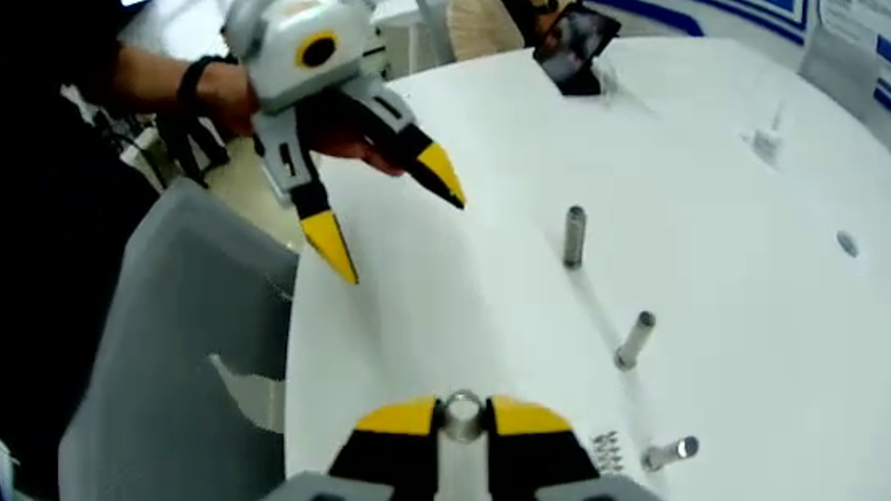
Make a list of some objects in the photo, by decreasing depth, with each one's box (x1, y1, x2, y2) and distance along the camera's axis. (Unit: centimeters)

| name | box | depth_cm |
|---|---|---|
| black tablet | [533, 3, 620, 95] | 48.7 |
| metal spring | [591, 430, 625, 475] | 16.3 |

